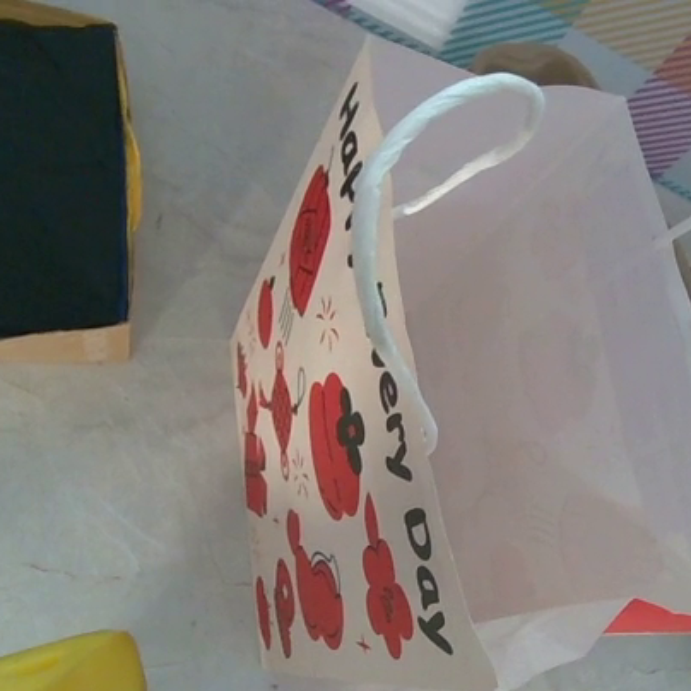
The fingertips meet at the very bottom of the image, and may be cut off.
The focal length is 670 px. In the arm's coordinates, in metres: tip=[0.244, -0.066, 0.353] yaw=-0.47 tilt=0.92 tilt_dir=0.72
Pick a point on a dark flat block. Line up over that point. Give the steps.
Dark flat block: at (5, 171)
Where the gripper would land: (172, 676)
Error right in the picture ≈ -0.130 m
Error up in the picture ≈ 0.266 m
Picture right, in the arm's axes = (cos(yaw), sin(yaw)) = (cos(-0.47), sin(-0.47)) = (0.892, -0.453)
Picture up, in the arm's axes = (-sin(yaw), cos(yaw)) = (0.453, 0.892)
Move = error right × picture right + error up × picture up = -0.130 × (0.892, -0.453) + 0.266 × (0.453, 0.892) = (0.005, 0.296) m
Goal = tip + move = (0.244, -0.066) + (0.005, 0.296) = (0.249, 0.230) m
Length of the move = √(0.005² + 0.296²) = 0.296 m
Lined up before the move (within 0.02 m)? 0.296 ≥ 0.02, so no
